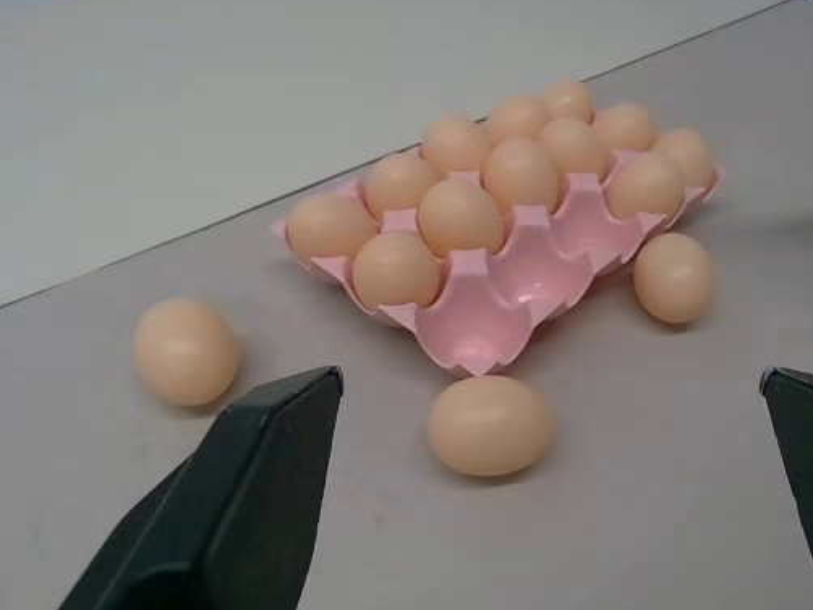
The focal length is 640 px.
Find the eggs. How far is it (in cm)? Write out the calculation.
Pixel: (488, 423)
Opposite edges: (428, 426), (556, 426)
Span in pixels = 556 - 428 = 128 px
Actual span ≈ 4.9 cm
Distance = focal length * actual span / span in pixels = 640 * 4.9 / 128 = 24.5 cm
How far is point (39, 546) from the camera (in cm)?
20.9
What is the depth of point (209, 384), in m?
0.249
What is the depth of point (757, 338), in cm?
30.2
